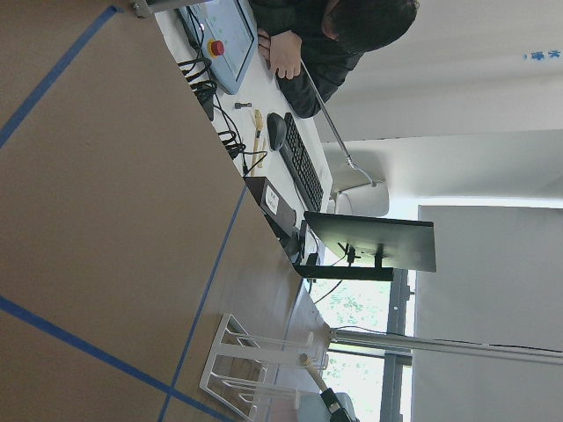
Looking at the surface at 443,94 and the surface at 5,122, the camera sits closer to the surface at 5,122.
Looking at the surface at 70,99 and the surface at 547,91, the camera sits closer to the surface at 70,99.
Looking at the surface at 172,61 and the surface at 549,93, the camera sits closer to the surface at 172,61.
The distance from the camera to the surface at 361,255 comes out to 1.3 metres.
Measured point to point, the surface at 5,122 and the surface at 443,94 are 2.3 metres apart.
